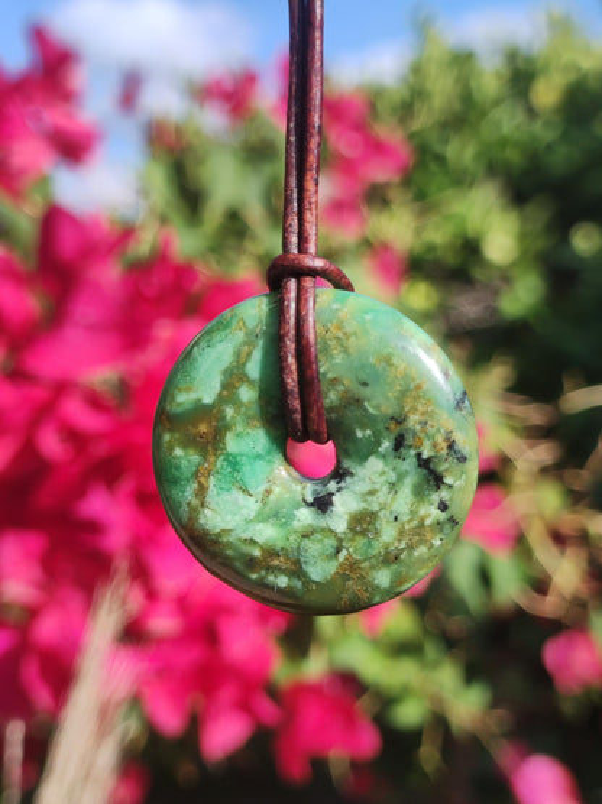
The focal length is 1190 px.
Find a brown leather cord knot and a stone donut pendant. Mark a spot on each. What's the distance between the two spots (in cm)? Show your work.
Brown leather cord knot: pixel (306, 269), depth ≈ 13.8 cm
Stone donut pendant: pixel (365, 483), depth ≈ 13.9 cm
Gap in the image plane ≈ 2.6 cm
Depth gap = 13.9 - 13.8 = 0.1 cm
Distance = √(gap in the image plane² + depth gap²) = √(2.6² + 0.1²) = 2.6 cm
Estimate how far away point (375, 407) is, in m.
0.138
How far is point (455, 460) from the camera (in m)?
0.141
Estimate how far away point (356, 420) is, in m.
0.138
